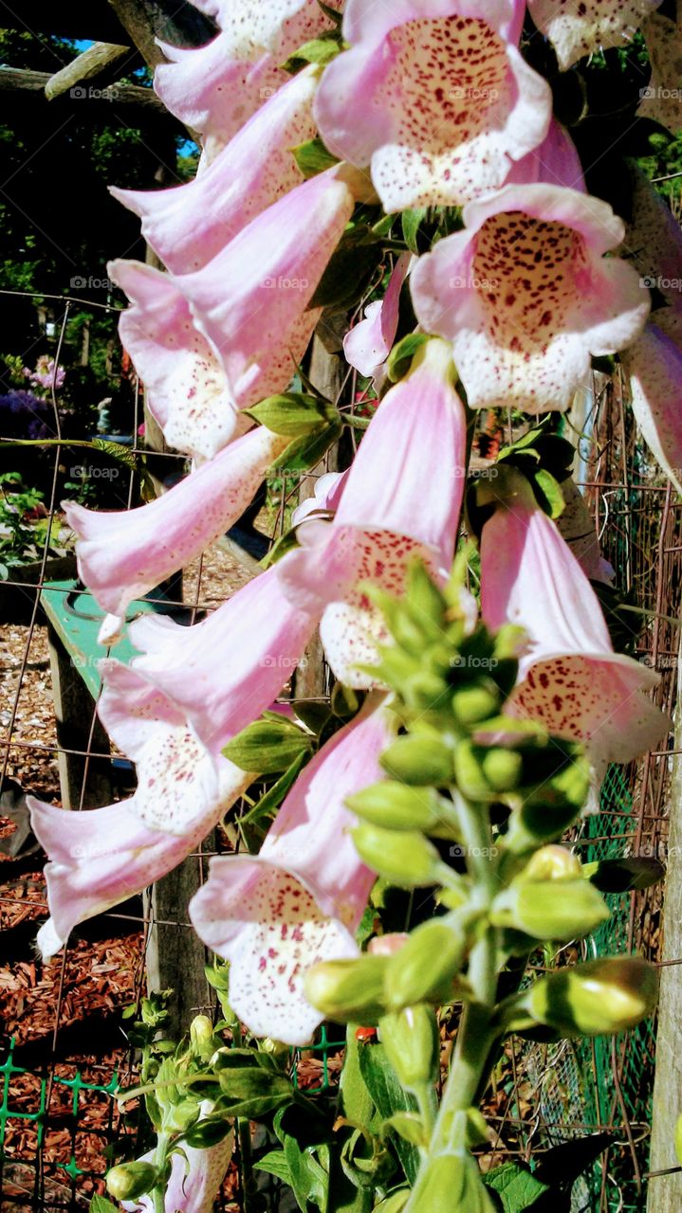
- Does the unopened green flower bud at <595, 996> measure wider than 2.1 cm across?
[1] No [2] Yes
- 1
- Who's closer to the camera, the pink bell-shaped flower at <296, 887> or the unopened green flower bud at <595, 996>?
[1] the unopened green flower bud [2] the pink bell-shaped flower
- 1
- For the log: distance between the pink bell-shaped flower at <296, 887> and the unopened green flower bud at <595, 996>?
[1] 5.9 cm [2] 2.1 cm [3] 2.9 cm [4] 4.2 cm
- 1
